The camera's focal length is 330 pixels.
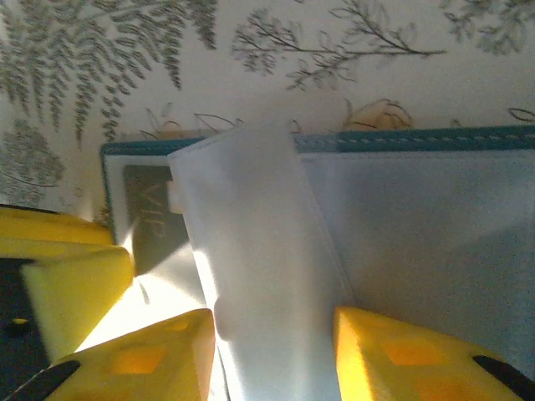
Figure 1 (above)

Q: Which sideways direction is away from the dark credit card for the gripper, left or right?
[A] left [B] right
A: B
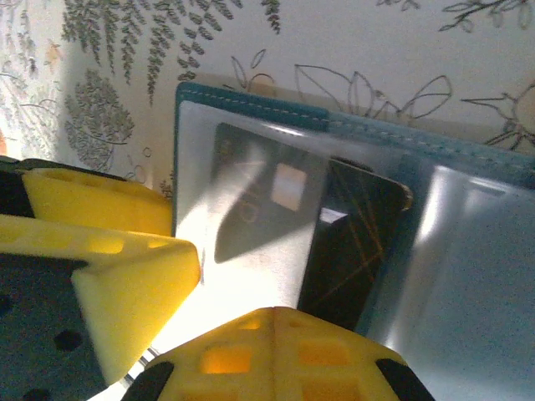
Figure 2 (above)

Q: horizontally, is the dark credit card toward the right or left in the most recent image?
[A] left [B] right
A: B
